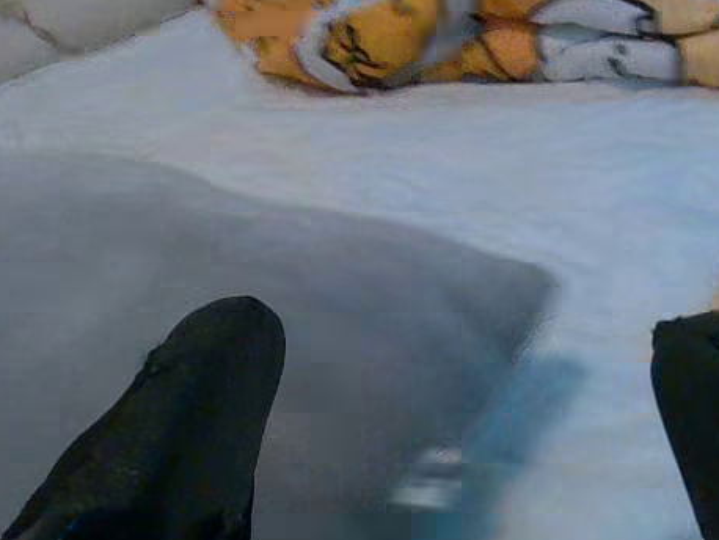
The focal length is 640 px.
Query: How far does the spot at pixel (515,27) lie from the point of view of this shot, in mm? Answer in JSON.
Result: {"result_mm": 555}
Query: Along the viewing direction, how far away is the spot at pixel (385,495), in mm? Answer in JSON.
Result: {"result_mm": 172}
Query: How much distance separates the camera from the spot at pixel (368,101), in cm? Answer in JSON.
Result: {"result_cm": 62.9}
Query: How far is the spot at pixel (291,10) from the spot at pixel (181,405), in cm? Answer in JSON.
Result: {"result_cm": 91.8}
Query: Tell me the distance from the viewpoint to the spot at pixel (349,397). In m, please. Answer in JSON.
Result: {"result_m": 0.180}
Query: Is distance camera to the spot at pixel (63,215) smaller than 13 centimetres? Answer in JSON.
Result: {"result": false}
